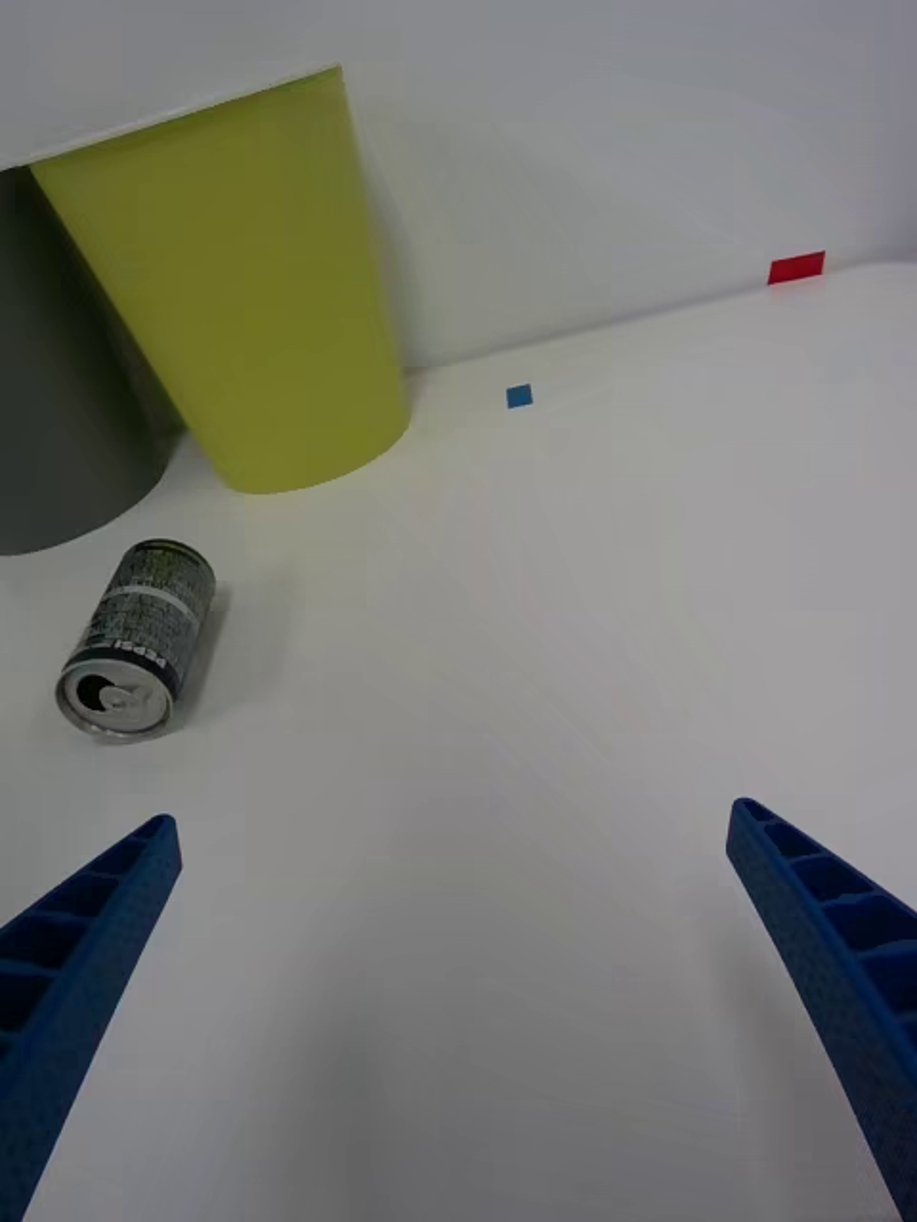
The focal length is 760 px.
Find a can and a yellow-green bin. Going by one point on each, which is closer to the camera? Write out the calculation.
Can: at (136, 638), depth ≈ 34.5 cm
Yellow-green bin: at (251, 308), depth ≈ 44.5 cm
Depths: 34.5 < 44.5
Closer to the camera: can
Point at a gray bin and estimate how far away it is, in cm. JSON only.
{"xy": [58, 401], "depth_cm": 50.9}
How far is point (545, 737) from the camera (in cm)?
30.3
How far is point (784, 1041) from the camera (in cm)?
20.0
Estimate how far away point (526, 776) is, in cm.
29.1
